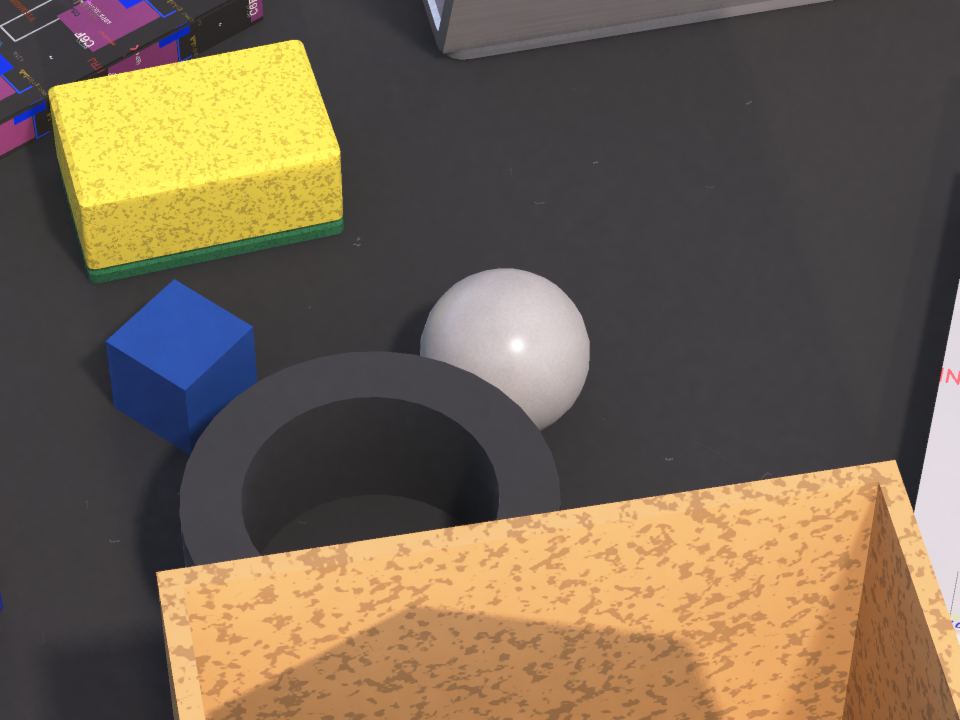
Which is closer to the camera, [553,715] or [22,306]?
[553,715]

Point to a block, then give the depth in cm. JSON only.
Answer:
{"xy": [180, 364], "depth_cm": 102.5}

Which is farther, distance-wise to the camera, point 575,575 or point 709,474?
point 709,474

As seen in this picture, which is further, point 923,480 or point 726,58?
point 726,58

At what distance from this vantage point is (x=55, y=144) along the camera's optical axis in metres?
1.110

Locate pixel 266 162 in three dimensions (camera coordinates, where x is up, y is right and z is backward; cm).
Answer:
(6.4, -6.9, -107.0)

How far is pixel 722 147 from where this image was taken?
3.707ft

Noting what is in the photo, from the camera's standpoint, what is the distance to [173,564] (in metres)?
1.016

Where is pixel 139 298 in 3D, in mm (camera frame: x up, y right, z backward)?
(20, -112, -1085)

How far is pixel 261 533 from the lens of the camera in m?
1.012

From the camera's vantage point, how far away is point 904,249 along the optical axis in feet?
3.609

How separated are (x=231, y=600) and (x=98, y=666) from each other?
0.134 meters

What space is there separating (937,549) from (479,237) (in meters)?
0.203

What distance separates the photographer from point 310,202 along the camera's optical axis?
1.087 meters

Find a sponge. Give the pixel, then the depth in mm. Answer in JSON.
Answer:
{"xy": [197, 160], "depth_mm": 1070}

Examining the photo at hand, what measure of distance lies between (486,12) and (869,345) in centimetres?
17.5

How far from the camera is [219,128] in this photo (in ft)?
3.541

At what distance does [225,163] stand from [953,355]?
0.241 meters

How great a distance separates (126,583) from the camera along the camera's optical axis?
1.011m
